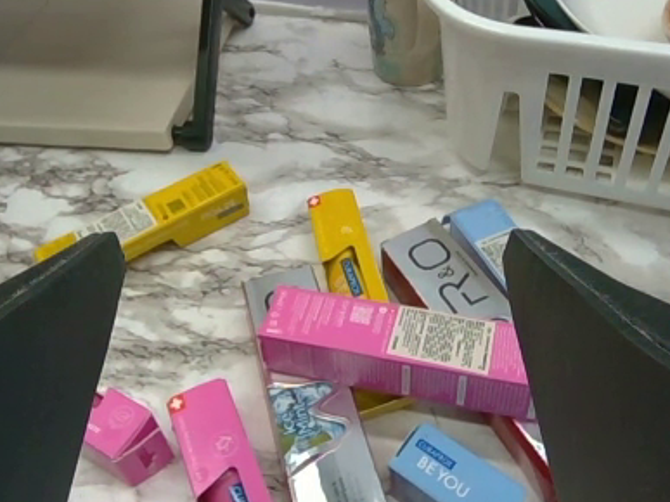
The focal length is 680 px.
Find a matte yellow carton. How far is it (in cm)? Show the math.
Position in the image: (206, 201)
Opposite edges: (131, 203), (152, 248)
Size in pixels = sqrt((152 - 131)^2 + (248 - 203)^2) = 50 px
Physical size: about 3.9 cm
Depth = focal length * physical size / size in pixels = 680 * 3.9 / 50 = 53.0 cm
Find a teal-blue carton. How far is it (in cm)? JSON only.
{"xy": [445, 483], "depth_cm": 34.7}
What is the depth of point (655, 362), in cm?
7.8
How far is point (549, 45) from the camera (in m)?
0.43
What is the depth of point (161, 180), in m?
0.59
